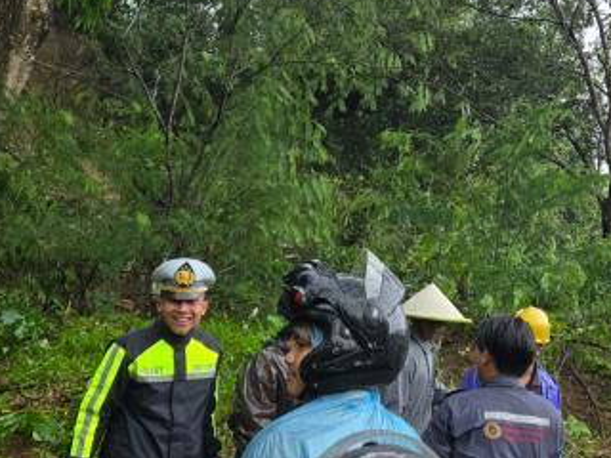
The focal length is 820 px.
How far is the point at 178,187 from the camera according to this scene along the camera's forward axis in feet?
23.9

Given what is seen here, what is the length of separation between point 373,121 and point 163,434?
12119 millimetres

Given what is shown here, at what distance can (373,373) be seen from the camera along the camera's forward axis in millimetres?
2122

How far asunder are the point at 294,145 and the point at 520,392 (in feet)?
14.8

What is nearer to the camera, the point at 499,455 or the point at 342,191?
the point at 499,455

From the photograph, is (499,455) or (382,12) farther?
(382,12)

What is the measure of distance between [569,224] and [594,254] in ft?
7.76

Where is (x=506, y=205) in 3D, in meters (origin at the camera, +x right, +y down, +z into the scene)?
(1.95, -0.23, 7.79)

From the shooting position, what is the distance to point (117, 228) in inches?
273

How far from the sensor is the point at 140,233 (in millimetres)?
6883

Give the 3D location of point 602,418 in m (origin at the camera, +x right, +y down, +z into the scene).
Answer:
(2.94, 1.89, 7.78)

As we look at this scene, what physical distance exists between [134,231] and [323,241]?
61.1 inches

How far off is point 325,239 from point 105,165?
6.40 feet

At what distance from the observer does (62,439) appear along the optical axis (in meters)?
5.52

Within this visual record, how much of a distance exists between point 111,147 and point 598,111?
12.8 metres

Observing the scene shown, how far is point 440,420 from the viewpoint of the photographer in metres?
3.16

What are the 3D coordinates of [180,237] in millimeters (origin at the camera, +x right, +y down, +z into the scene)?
(-1027, 77, 7036)

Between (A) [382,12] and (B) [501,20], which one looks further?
(B) [501,20]

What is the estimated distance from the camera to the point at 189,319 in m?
3.63

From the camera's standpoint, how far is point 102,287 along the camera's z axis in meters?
7.69

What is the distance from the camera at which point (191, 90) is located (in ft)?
25.2

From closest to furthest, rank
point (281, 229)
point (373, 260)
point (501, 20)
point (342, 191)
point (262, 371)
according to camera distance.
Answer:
1. point (373, 260)
2. point (262, 371)
3. point (281, 229)
4. point (342, 191)
5. point (501, 20)

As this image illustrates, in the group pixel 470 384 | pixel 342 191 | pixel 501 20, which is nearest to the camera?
pixel 470 384
